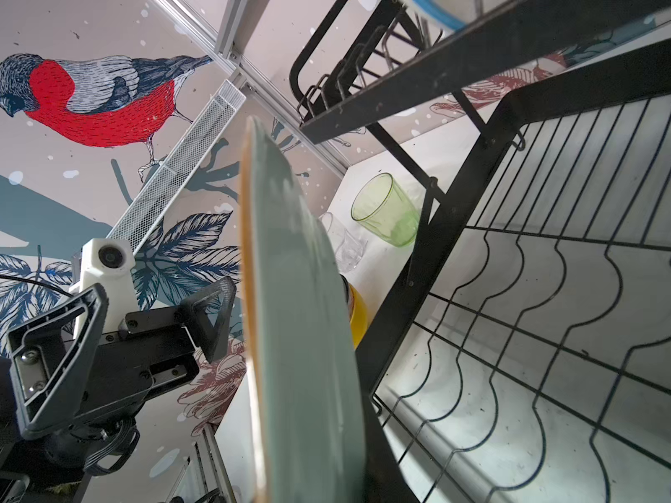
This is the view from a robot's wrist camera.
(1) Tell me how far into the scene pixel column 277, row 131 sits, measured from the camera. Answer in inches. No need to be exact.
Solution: The depth is 30 inches.
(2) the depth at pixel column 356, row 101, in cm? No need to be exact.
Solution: About 15 centimetres from the camera.
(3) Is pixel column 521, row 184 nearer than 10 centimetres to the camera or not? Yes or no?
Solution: No.
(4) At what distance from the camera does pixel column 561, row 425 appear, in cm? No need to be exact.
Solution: I'd estimate 21 centimetres.
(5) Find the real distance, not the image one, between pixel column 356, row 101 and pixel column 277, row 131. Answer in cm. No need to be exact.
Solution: About 69 centimetres, straight-line.
